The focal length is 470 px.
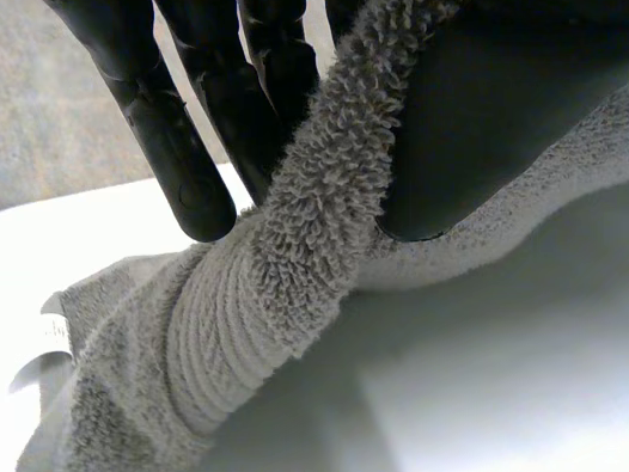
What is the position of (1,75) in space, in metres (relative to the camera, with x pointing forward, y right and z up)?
(0.614, -0.399, 0.205)

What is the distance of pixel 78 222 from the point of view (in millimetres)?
559

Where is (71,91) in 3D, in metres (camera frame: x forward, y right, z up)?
(0.634, -0.323, 0.193)

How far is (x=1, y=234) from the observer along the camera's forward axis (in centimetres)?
56.0

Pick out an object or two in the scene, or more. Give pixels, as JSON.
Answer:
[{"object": "small white label", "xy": [46, 335]}]

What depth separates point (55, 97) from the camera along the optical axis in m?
0.63

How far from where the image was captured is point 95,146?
0.66 m

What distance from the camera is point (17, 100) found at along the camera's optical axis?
62.7 centimetres

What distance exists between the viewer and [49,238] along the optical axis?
1.725ft

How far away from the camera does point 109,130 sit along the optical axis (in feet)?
2.17

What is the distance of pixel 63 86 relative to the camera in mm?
630
